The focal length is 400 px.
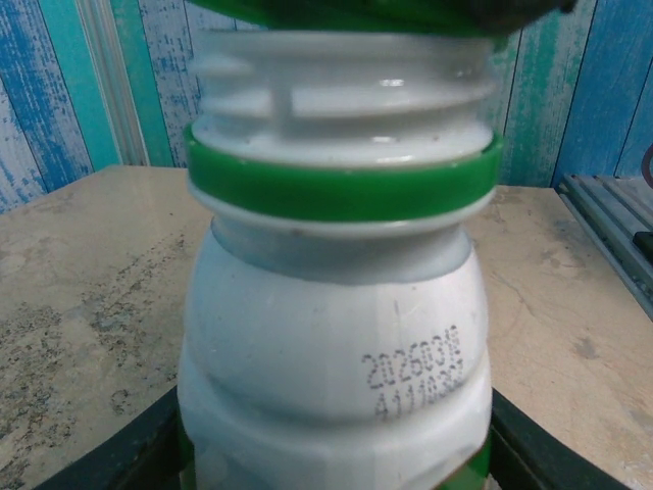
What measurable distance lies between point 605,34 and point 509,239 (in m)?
0.32

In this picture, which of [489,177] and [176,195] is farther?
[176,195]

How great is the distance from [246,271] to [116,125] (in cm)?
76.4

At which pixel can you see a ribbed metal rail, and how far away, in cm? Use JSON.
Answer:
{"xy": [612, 225], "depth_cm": 44.5}

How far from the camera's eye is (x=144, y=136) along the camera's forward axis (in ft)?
2.39

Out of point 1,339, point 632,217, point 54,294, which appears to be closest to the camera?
point 1,339

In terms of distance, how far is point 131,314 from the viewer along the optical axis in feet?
1.06

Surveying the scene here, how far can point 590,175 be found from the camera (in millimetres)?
586

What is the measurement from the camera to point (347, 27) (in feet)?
0.16

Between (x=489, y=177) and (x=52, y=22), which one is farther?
(x=52, y=22)

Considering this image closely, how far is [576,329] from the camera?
0.29m

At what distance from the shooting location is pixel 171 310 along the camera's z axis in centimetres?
32.5

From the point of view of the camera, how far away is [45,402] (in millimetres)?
246

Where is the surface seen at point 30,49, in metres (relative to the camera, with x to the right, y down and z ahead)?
(-0.415, -0.272, 0.548)

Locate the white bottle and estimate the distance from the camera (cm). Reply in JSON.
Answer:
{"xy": [332, 337], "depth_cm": 5.3}

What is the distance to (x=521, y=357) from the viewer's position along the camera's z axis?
270 millimetres

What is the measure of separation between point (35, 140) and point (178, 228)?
296mm

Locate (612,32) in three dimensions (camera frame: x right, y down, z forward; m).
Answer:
(0.359, -0.269, 0.498)

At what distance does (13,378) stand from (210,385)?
288mm
